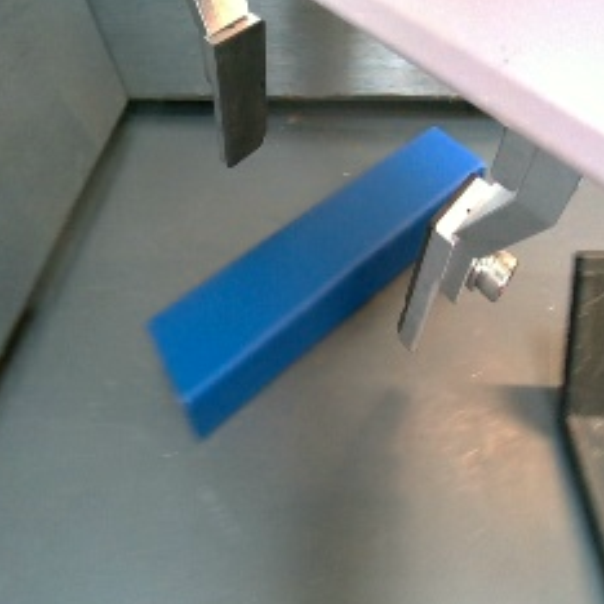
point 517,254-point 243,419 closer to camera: point 243,419
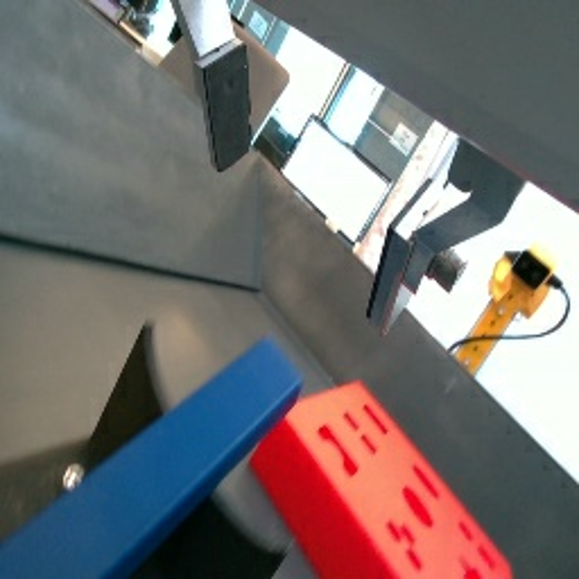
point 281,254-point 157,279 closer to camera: point 157,279
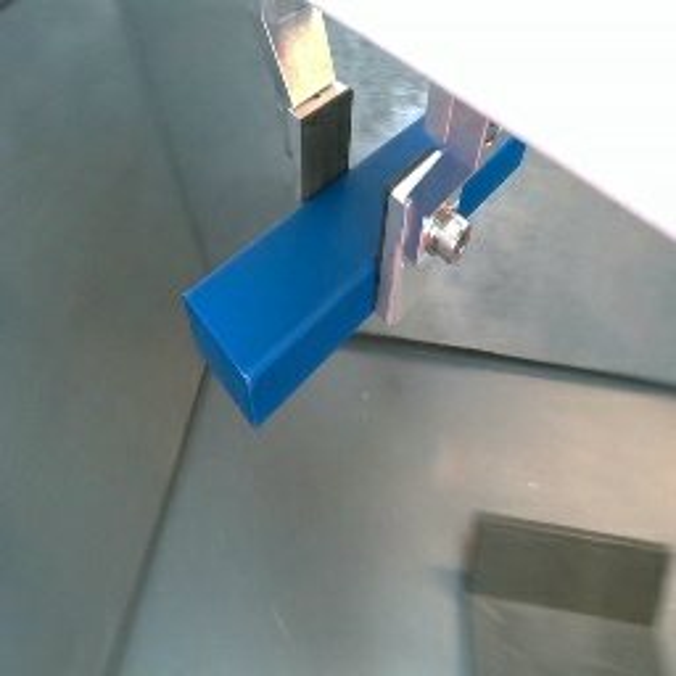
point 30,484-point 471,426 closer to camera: point 30,484
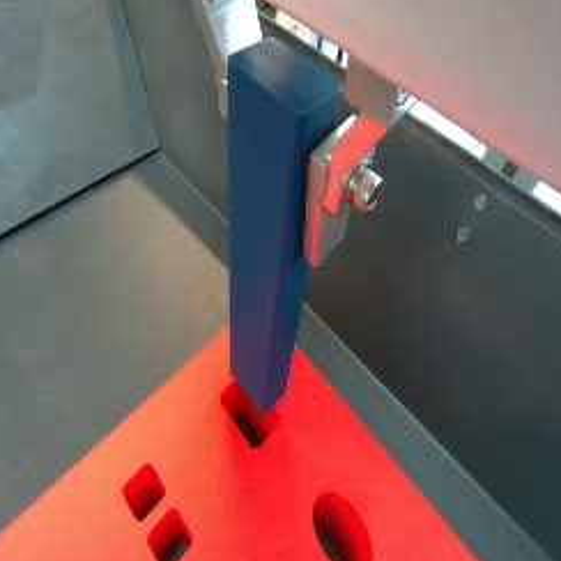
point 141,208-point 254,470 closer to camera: point 254,470
